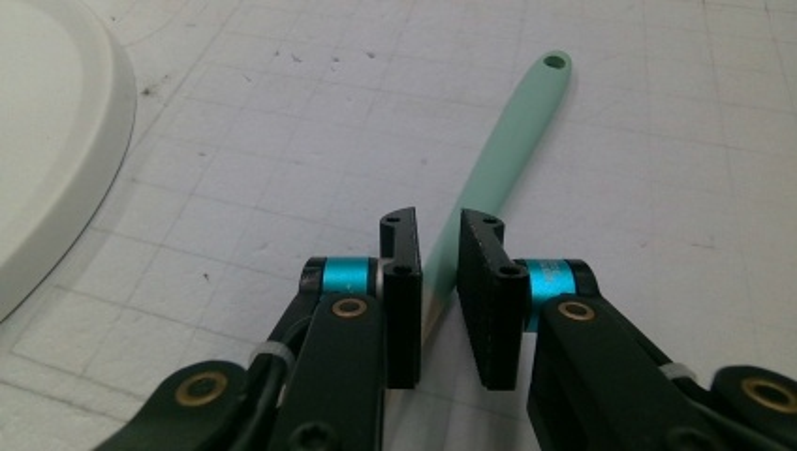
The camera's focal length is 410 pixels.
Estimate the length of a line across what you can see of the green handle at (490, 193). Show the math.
True span ≈ 1.2 cm
Endpoints: (466, 180), (504, 201)
Apparent span = √((504 − 466)² + (201 − 180)²) = 43 px
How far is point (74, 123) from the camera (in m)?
0.138
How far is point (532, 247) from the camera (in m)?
0.119
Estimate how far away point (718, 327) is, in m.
0.106
